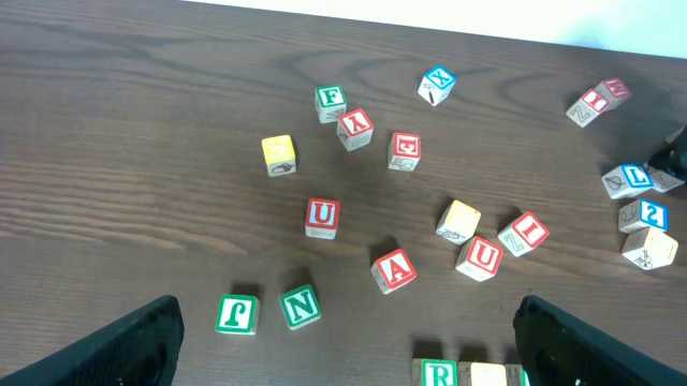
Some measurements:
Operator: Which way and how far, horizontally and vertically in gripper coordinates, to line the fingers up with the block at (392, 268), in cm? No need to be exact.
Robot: The in-plane displacement from the gripper axis to the block at (392, 268) amounts to 4 cm right and 13 cm down.
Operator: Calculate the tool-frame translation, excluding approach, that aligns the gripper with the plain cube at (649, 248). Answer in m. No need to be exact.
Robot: To center the plain cube at (649, 248) on the tool axis, the gripper moves 0.31 m right and 0.13 m down.
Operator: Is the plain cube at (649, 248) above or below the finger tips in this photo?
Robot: In the photo, the plain cube at (649, 248) is above the finger tips.
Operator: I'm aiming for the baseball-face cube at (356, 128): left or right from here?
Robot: That's right.
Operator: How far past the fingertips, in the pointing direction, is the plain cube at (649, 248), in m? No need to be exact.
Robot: 0.22 m more.
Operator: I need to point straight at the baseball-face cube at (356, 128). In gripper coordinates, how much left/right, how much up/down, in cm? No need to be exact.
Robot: Move the gripper 1 cm right and 3 cm down.
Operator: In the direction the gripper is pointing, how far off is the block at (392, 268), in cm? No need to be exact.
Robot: Looks like 19 cm.
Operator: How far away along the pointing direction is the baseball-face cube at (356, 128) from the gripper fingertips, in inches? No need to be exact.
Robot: 12 in along the approach axis.
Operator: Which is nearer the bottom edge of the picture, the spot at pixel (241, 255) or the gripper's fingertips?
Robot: The gripper's fingertips are closer to the bottom edge than the spot at pixel (241, 255).
